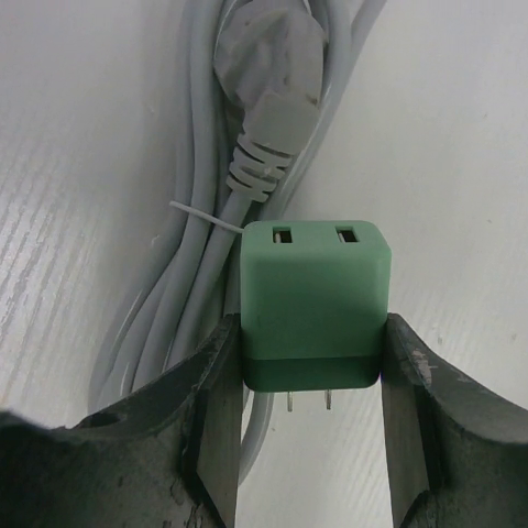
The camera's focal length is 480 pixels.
Do you know how wide the mint green plug is?
3.9 centimeters
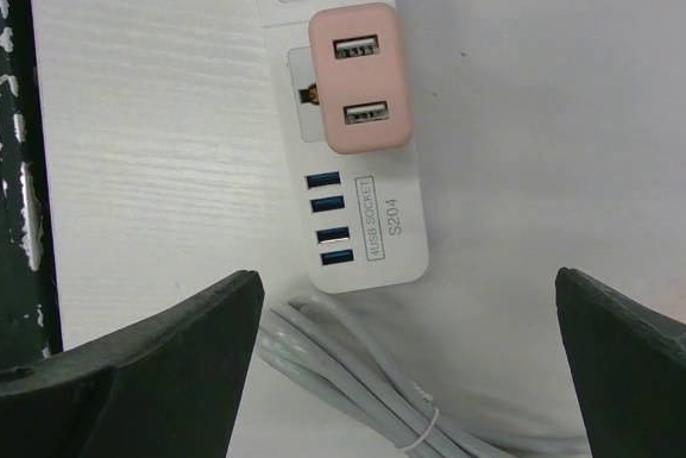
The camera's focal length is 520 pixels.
Do you know how wide the plug located at <356, 39> is?
2.5 centimeters
